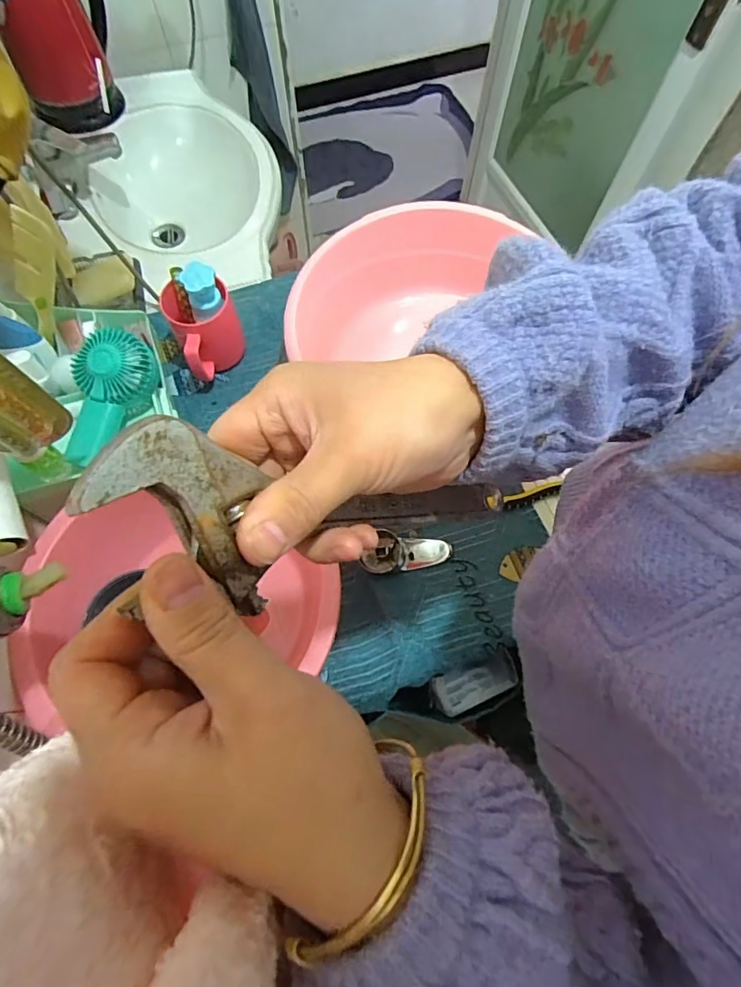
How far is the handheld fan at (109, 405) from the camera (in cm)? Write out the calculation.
Opposite edges: (98, 330), (85, 467)
Physical span ≈ 14.1 cm
Span in pixels = √((98 − 85)² + (467 − 330)²) = 138 px
Focal length ≈ 490 px
Distance = focal length × physical span ÷ span in pixels = 490 × 14.1 ÷ 138 = 50.1 cm
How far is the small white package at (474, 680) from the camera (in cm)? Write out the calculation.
Opposite edges: (433, 704), (515, 666)
Physical span ≈ 11.6 cm
Span in pixels = √((515 − 433)² + (704 − 666)²) = 90 px
Distance = focal length × physical span ÷ span in pixels = 490 × 11.6 ÷ 90 = 63.2 cm
